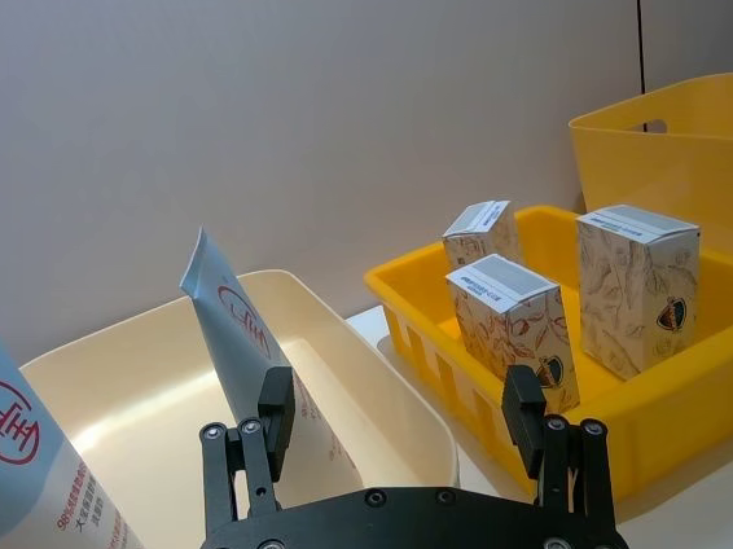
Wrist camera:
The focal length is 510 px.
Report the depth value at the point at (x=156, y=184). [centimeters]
42.1 cm.

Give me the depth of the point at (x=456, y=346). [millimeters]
286 mm.

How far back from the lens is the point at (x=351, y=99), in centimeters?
45.3 cm.

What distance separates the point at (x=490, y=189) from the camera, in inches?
20.9 in.

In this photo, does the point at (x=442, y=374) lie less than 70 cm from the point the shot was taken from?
Yes.

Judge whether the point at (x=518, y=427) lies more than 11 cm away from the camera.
Yes.

